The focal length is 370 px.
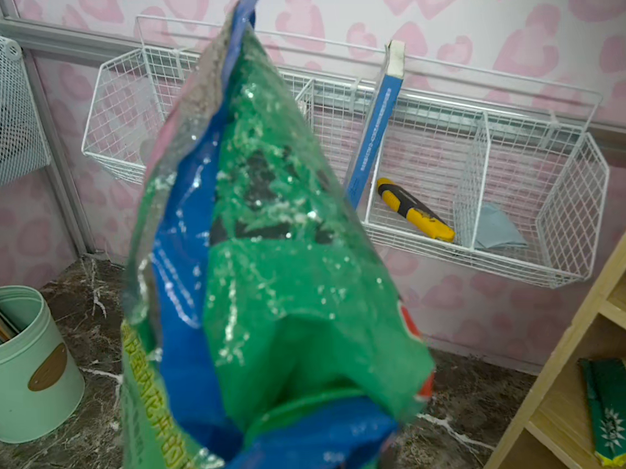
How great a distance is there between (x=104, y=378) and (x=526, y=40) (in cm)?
70.9

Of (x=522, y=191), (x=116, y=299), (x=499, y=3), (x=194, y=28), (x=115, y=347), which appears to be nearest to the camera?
(x=499, y=3)

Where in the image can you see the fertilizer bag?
[269,269]

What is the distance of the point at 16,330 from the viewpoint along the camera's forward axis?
1.607ft

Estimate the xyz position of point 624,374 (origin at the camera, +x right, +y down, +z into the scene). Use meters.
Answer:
(0.306, 0.128, 0.344)

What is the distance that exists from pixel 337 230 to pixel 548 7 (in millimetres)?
470

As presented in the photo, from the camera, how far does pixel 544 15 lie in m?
0.40

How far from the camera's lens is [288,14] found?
479 millimetres

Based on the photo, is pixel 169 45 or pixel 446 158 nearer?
pixel 446 158

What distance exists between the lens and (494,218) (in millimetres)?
461

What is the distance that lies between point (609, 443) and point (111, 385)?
2.013ft

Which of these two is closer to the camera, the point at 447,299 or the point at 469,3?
the point at 469,3

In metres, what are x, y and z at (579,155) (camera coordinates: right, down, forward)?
(0.309, -0.085, 0.407)

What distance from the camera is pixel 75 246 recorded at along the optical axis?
0.79 m

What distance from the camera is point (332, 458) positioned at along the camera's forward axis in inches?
2.67

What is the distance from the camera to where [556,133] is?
1.339ft

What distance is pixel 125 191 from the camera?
714 mm

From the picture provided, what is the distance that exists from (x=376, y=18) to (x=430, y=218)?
0.24m
